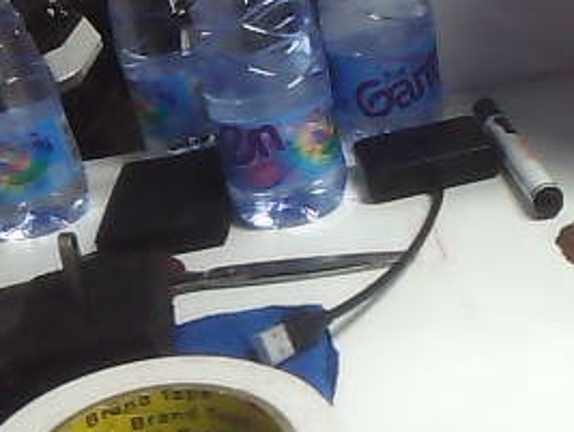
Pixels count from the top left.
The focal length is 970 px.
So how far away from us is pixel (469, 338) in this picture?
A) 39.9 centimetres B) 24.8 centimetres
A) 39.9 centimetres
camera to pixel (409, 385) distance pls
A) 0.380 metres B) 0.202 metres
A) 0.380 metres
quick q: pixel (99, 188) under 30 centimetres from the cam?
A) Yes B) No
B) No
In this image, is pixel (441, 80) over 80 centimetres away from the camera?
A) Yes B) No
B) No
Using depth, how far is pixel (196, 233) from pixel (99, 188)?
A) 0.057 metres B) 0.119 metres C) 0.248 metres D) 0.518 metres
B) 0.119 metres
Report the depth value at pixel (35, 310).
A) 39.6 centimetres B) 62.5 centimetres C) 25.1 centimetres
A) 39.6 centimetres
